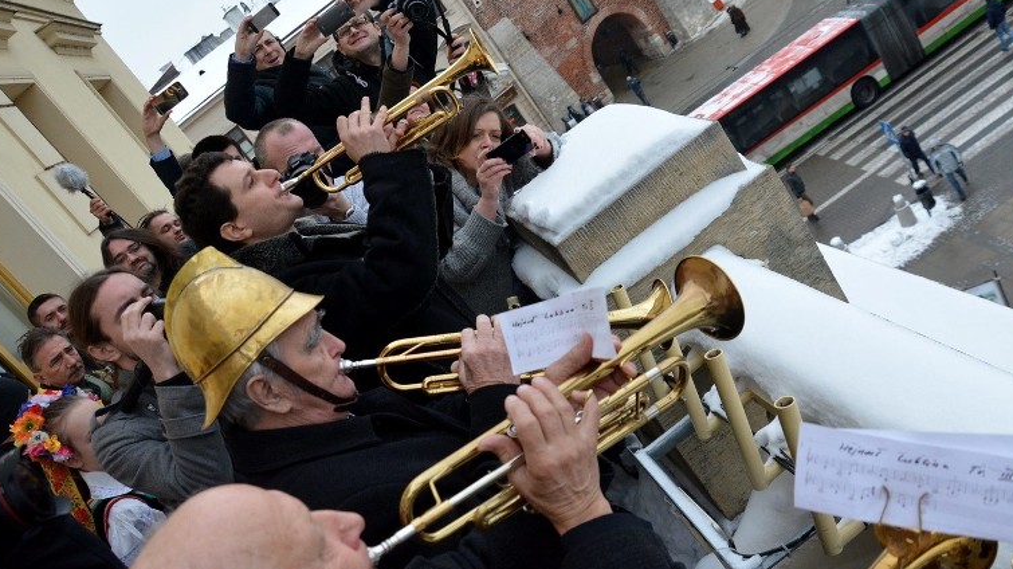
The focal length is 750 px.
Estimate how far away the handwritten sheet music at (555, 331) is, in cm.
206.6
